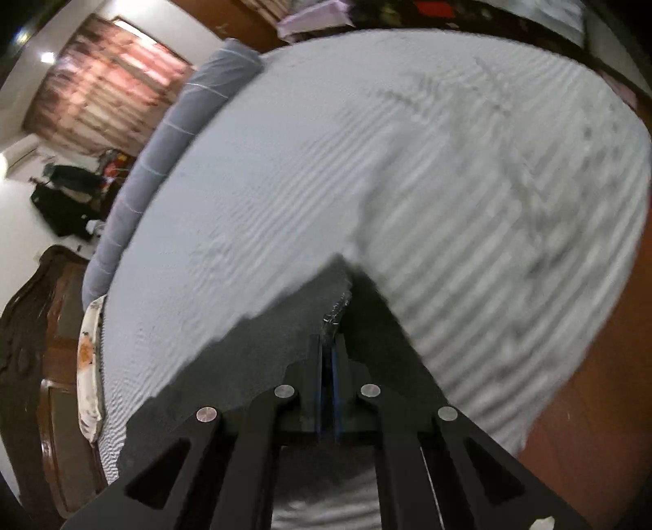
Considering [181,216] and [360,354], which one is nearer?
[360,354]

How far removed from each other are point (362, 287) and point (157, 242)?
0.622m

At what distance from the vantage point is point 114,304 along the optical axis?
0.741m

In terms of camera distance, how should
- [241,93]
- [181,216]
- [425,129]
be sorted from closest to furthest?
[425,129] < [181,216] < [241,93]

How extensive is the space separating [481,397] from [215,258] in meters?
0.373

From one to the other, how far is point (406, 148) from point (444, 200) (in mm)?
84

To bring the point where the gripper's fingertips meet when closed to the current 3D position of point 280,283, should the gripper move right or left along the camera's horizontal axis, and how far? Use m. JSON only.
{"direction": "left", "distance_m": 0.048}

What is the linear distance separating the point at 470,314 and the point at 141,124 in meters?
3.822

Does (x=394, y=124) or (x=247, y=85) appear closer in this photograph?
(x=394, y=124)

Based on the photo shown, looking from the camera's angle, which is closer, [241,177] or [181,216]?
[241,177]

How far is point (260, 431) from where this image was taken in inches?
2.39

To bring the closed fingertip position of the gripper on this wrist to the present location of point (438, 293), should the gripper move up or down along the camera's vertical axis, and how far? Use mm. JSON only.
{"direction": "up", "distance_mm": 24}

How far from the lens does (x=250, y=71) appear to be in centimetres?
72.5

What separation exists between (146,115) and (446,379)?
3816mm

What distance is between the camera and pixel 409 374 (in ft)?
0.552

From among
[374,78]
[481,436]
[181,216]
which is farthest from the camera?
[181,216]

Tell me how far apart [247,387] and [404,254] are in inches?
8.14

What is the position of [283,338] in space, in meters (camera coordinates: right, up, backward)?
(-0.040, -0.060, -0.240)

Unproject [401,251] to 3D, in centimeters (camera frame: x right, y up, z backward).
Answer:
(6.7, 2.3, -20.7)

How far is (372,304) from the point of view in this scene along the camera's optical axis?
0.204m

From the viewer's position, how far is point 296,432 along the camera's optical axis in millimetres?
66

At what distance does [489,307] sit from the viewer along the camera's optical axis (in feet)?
0.513

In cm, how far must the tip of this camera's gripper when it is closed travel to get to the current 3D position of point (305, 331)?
10.3

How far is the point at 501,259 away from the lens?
15.8 centimetres

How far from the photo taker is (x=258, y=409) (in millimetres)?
71

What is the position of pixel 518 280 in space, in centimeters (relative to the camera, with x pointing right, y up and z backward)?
(14.6, -0.2, -14.6)

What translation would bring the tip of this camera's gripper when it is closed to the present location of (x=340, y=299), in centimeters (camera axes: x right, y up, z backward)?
(1.4, 1.8, -9.1)
